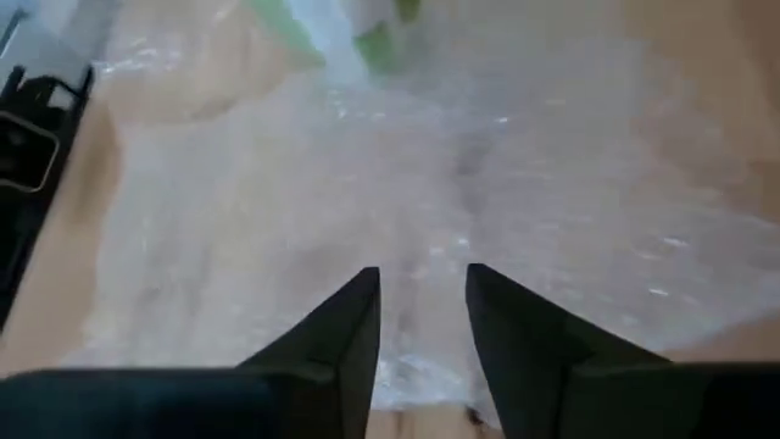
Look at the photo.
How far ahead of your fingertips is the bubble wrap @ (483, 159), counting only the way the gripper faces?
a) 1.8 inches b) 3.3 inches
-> b) 3.3 inches
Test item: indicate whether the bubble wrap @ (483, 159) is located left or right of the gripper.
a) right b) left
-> a) right
